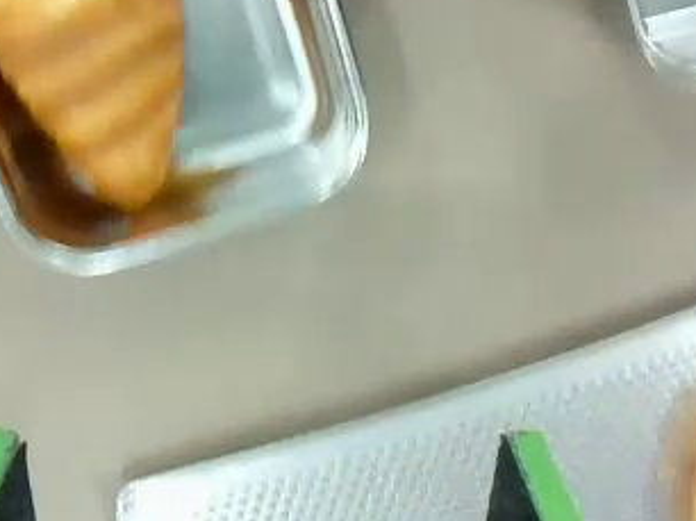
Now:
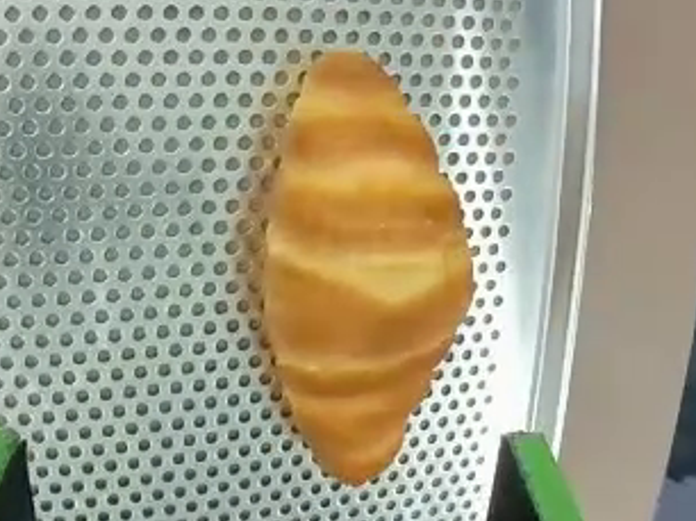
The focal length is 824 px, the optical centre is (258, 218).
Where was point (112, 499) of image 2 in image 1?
out of view
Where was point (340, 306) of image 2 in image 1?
out of view
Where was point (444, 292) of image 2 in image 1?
out of view
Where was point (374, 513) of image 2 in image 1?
out of view
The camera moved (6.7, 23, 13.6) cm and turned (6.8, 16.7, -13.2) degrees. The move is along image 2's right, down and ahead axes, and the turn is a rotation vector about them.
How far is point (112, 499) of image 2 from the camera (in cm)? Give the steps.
Match in image 1: out of view, so can't triangulate
Depth by eye: about 28.1 cm
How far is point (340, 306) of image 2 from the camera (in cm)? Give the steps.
Match in image 1: out of view, so can't triangulate
Depth by eye: about 23.8 cm
